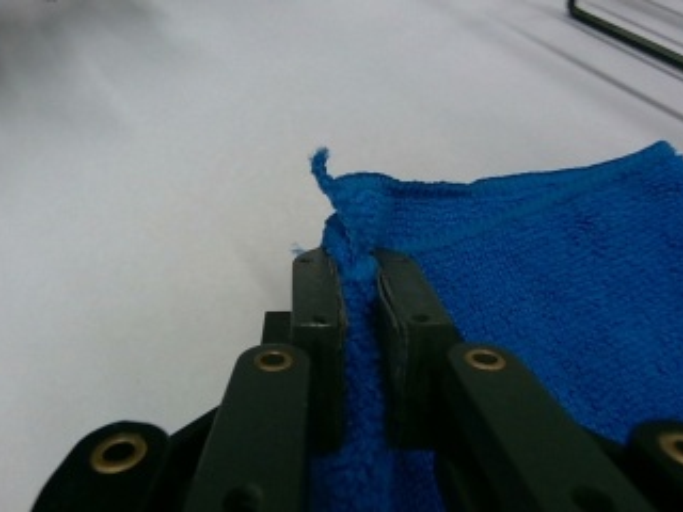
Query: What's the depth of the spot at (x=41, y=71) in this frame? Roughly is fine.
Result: around 24 centimetres
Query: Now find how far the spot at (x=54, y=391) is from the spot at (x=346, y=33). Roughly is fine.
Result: around 21 centimetres
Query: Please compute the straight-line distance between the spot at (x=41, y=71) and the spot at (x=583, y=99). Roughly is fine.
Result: around 27 centimetres
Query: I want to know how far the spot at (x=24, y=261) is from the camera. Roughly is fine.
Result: around 18 centimetres
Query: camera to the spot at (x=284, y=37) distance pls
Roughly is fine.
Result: around 24 centimetres
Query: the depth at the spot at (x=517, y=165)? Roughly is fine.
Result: around 19 centimetres
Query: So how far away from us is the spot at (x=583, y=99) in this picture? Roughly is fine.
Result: around 20 centimetres
